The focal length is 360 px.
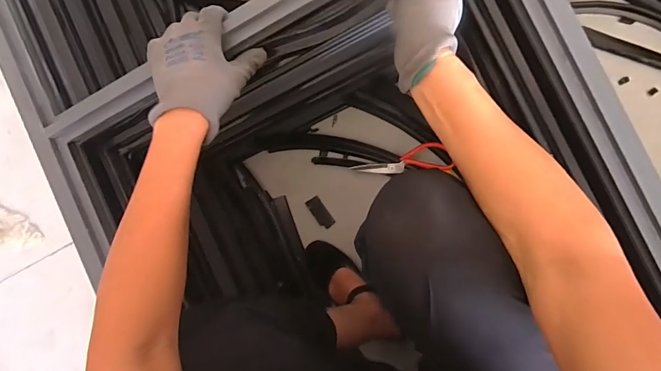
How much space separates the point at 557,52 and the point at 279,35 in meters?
0.30

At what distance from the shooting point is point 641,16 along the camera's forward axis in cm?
66.7

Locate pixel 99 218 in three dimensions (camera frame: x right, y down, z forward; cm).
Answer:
(-29.9, 4.3, 46.7)

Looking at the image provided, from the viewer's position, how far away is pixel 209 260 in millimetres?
670

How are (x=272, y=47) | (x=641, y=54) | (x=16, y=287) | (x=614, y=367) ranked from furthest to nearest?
(x=16, y=287)
(x=641, y=54)
(x=272, y=47)
(x=614, y=367)

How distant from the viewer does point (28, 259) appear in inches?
37.06

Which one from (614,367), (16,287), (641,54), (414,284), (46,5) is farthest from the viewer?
(16,287)

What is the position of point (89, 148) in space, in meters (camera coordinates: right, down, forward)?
(-0.320, -0.050, 0.480)

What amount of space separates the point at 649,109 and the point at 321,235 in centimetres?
68.7

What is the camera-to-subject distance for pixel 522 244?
1.010 feet

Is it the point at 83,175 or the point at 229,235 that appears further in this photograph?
the point at 229,235

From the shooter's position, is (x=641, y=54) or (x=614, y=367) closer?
(x=614, y=367)

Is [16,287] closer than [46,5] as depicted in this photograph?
No

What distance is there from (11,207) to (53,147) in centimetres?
66.6

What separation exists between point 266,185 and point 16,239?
0.71 metres

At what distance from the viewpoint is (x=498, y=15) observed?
0.41 m

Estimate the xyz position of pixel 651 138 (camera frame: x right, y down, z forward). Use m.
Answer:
(0.628, -0.091, 0.705)

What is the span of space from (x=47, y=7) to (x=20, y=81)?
0.500ft

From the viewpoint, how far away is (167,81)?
38.3cm

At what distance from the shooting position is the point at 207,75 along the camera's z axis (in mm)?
382

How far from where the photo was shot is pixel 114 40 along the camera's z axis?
665 millimetres

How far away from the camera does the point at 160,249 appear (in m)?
0.33

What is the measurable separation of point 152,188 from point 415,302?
26.5cm
